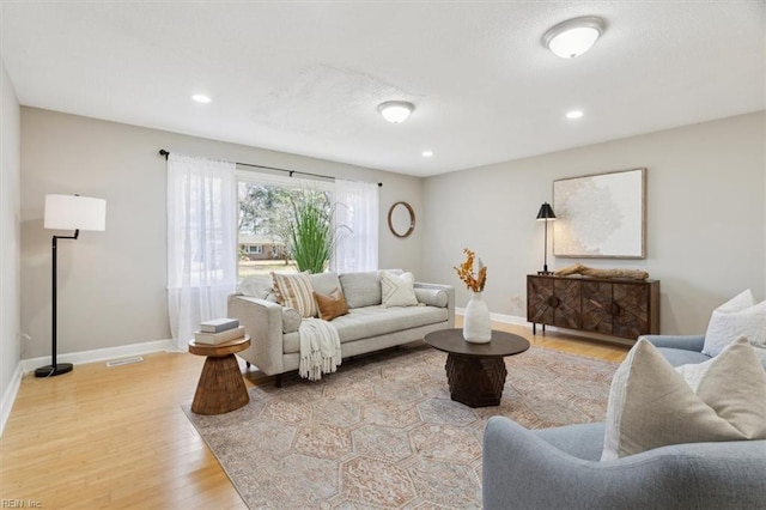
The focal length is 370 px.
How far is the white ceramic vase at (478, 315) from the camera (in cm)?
269.5
